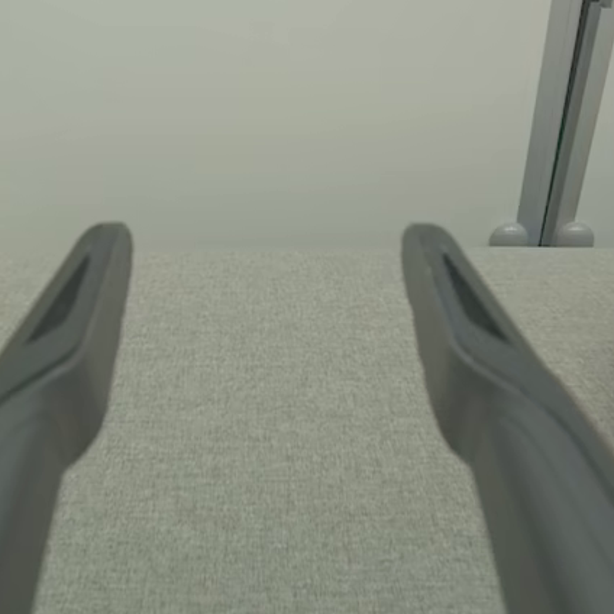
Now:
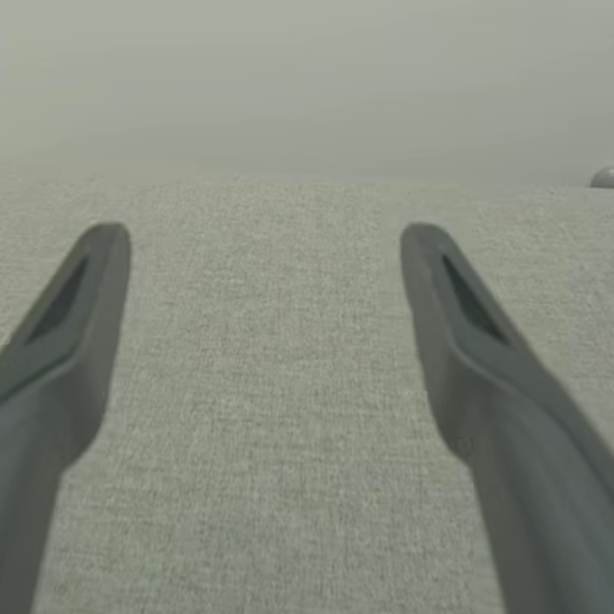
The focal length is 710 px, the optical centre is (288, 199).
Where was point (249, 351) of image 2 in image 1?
[157, 402]
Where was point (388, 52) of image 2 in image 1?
[299, 134]
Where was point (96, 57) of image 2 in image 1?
[32, 150]
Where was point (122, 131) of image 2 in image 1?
[59, 217]
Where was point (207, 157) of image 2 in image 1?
[141, 237]
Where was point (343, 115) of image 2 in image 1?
[263, 191]
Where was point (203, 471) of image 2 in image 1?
[114, 500]
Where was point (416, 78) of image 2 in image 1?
[325, 156]
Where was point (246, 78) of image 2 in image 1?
[173, 163]
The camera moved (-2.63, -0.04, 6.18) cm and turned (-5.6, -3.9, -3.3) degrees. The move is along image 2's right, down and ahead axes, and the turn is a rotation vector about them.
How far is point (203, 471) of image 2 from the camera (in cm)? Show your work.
Same point in image 1: (114, 500)
Lens distortion: small
Without the rotation = (114, 500) rotated by (5.6, 3.9, 3.3) degrees = (155, 409)
Parallax in y = 409 − 471 = -62 px
Pixels from centre = 409 − 199 = 210 px
Depth = (focal length × move down − pixels from centre × move ahead) / parallax = (710 × (-0.04) − 210 × 6.18) / (-62) = (-28.4 − 1297.8) / (-62) = -1326.2 / (-62) = 21.4 cm
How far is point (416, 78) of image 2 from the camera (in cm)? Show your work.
Same point in image 1: (325, 156)
Lens distortion: small
Without the rotation = (325, 156) rotated by (5.6, 3.9, 3.3) degrees = (379, 89)
Parallax in x = 379 − 416 = -37 px
Pixels from centre = 379 − 288 = 91 px
Depth = (focal length × move right − pixels from centre × move ahead) / parallax = (710 × (-2.63) − 91 × 6.18) / (-37) = (-1867.3 − 562.38) / (-37) = -2429.68 / (-37) = 65.7 cm
